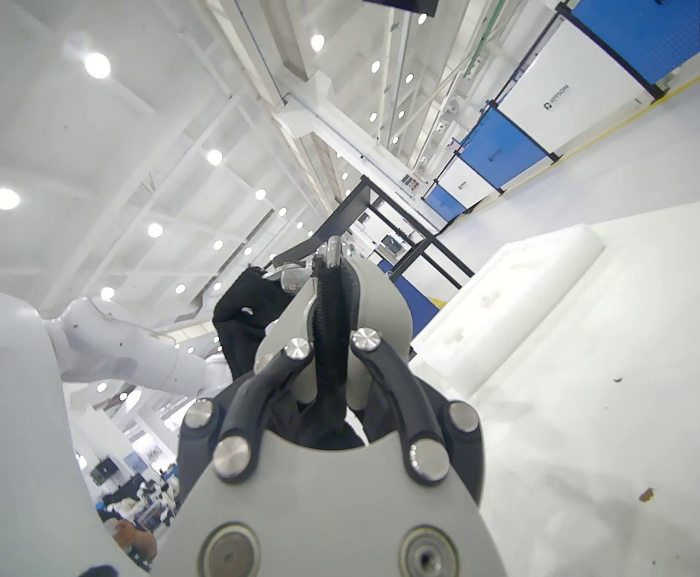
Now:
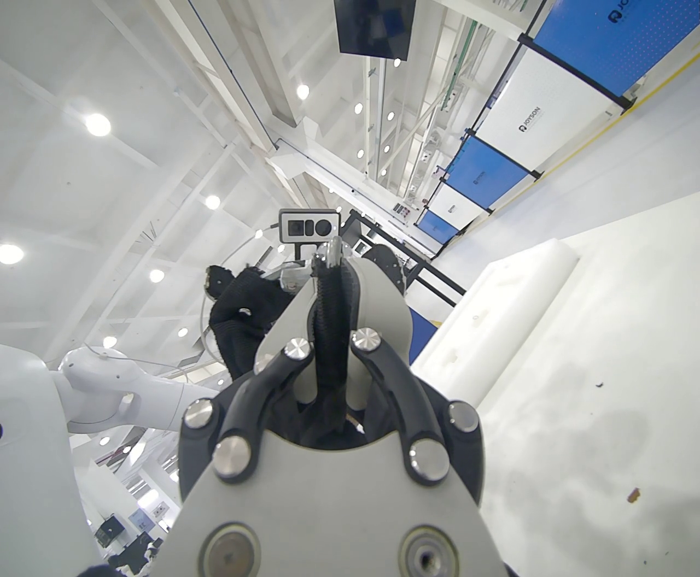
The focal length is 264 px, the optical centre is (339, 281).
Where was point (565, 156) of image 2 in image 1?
[587, 141]
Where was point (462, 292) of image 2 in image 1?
[469, 272]
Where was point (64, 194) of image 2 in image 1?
[61, 138]
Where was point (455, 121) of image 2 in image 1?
[477, 91]
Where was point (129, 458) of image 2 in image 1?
[126, 404]
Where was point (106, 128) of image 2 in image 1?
[106, 69]
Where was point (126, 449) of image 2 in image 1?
[122, 396]
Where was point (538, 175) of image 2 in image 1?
[556, 158]
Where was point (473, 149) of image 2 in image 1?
[493, 123]
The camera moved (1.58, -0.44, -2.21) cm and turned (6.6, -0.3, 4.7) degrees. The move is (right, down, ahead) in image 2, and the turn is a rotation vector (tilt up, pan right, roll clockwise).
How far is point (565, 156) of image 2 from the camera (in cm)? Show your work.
Same point in image 1: (587, 141)
Lens distortion: too large to triangulate
Depth by eye ≈ 267.6 cm
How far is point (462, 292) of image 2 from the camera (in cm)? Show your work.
Same point in image 1: (469, 272)
Lens distortion: small
Corrected for the turn = (469, 272) rotated by (-6.6, 0.3, -4.7) degrees = (471, 292)
Shift in x = 471 - 462 = 9 px, too small to triangulate
Depth by eye ≈ 97.0 cm
